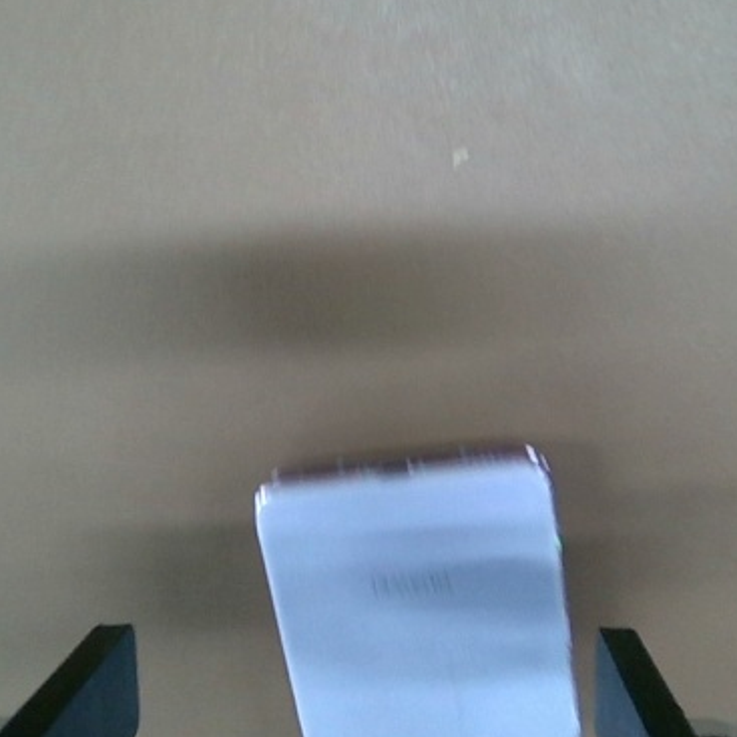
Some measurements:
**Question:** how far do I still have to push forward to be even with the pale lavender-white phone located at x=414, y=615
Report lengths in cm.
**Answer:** 3 cm

